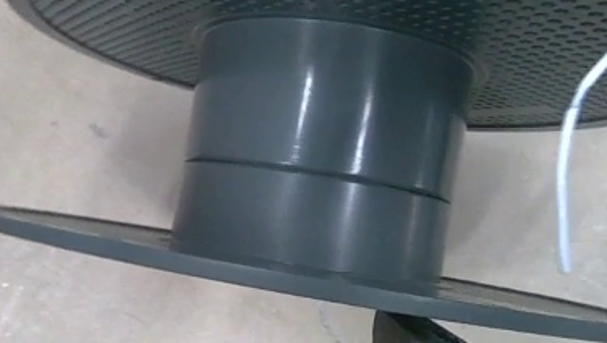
Query: Farther one, the spot at pixel x=91, y=290 or the spot at pixel x=201, y=235?
Result: the spot at pixel x=91, y=290
Query: i need the depth for the spot at pixel x=424, y=203
Result: 14.5 cm
Query: Less than 13 cm from the camera: is that where the spot at pixel x=528, y=237 is?
Result: no
Query: How far are the spot at pixel x=201, y=235 and the spot at pixel x=470, y=275 from each other?
Result: 19.3 cm
Query: Using depth, how far is the spot at pixel x=528, y=237 from the spot at pixel x=578, y=207?
Result: 2.5 cm
Query: How far off is the spot at pixel x=91, y=290 from the spot at pixel x=227, y=329?
Result: 6.5 cm
